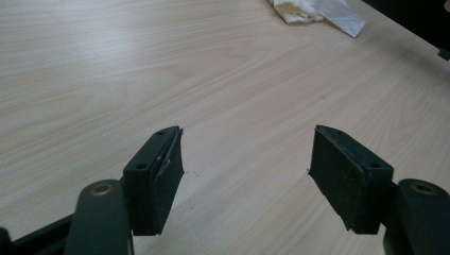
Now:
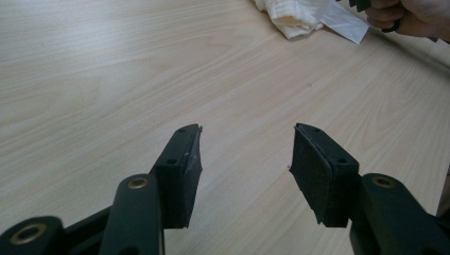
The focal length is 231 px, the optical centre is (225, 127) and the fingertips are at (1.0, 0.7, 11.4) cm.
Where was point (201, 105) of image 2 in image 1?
[220, 113]
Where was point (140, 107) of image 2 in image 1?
[164, 112]
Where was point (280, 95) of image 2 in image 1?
[296, 105]
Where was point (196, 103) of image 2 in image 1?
[216, 111]
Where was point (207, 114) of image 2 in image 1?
[226, 121]
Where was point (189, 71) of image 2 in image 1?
[210, 80]
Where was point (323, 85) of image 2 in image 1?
[337, 98]
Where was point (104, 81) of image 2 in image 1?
[131, 85]
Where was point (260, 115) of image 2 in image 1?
[277, 124]
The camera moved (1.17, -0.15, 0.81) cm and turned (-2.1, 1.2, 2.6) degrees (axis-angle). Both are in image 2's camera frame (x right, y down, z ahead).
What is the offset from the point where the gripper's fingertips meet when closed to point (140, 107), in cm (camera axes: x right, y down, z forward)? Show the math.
Same point in image 1: (164, 112)
Lens distortion: small
With the camera's turn undone = (164, 112) rotated by (2.1, -1.2, -2.6) degrees = (158, 106)
Parallax in x = 158 - 140 = 18 px
Pixels from centre = 158 - 225 = -67 px
Depth = (focal length * move right - pixels from centre * move ahead) / parallax = (231 * 1.17 - (-67) * 0.81) / 18 = (270.27 - (-54.27)) / 18 = 324.54 / 18 = 18.0 cm
Right of the camera = (x - centre x) * depth / focal length = (140 - 225) * 18.0 / 231 = -6.6 cm
Down from the camera = (y - centre y) * depth / focal length = (107 - 127) * 18.0 / 231 = -1.6 cm
Offset = (right, down, depth) - fingertips = (-6.6, -1.6, 18.0) - (1.0, 0.7, 11.4) = (-7.6, -2.3, 6.6) cm
Between the fingers? no
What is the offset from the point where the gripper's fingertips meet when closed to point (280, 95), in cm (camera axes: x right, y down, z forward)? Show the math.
Same point in image 1: (296, 105)
Lens distortion: small
With the camera's turn undone = (296, 105) rotated by (2.1, -1.2, -2.6) degrees = (290, 93)
Parallax in x = 290 - 280 = 10 px
Pixels from centre = 290 - 225 = 65 px
Depth = (focal length * move right - pixels from centre * move ahead) / parallax = (231 * 1.17 - 65 * 0.81) / 10 = (270.27 - 52.65) / 10 = 217.62 / 10 = 21.8 cm
Right of the camera = (x - centre x) * depth / focal length = (280 - 225) * 21.8 / 231 = 5.2 cm
Down from the camera = (y - centre y) * depth / focal length = (95 - 127) * 21.8 / 231 = -3.0 cm
Offset = (right, down, depth) - fingertips = (5.2, -3.0, 21.8) - (1.0, 0.7, 11.4) = (4.2, -3.7, 10.4) cm
Between the fingers? no
